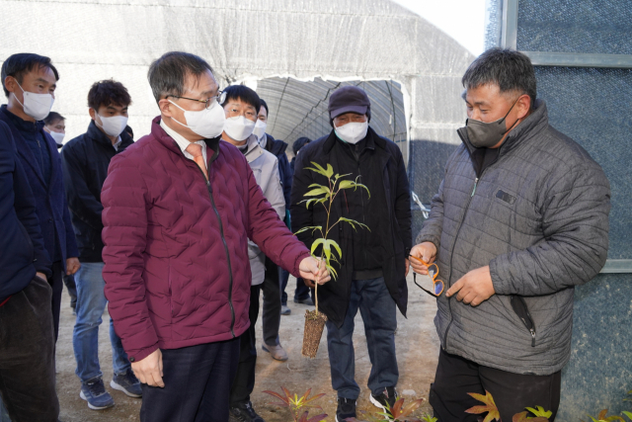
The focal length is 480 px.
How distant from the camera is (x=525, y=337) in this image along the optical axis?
2.01 metres

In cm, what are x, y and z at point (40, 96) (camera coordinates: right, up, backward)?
(-170, 71, -298)

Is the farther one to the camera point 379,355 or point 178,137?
point 379,355

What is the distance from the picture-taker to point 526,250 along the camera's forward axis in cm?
196

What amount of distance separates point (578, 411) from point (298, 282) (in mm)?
4186

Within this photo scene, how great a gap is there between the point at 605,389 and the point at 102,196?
2.99m

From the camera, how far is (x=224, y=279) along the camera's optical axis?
204 centimetres

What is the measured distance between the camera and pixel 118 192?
188cm

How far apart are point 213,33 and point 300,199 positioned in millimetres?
5786

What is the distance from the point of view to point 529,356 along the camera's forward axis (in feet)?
6.59

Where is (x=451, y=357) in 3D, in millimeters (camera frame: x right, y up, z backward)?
(663, -714, -2363)

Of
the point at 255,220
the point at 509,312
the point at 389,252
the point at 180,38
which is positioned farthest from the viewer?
the point at 180,38

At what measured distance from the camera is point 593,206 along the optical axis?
1842 millimetres

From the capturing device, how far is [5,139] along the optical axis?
2.35 m

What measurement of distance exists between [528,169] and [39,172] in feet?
8.86

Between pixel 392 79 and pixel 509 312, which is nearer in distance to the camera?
pixel 509 312

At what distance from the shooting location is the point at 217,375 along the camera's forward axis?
2172 mm

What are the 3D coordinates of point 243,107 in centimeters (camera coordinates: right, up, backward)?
(-52, 74, -345)

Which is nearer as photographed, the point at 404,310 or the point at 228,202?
the point at 228,202

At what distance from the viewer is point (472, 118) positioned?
2.13 metres

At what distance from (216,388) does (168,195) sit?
90 cm

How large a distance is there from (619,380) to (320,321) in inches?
73.3

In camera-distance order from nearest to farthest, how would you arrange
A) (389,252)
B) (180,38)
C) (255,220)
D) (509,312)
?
1. (509,312)
2. (255,220)
3. (389,252)
4. (180,38)
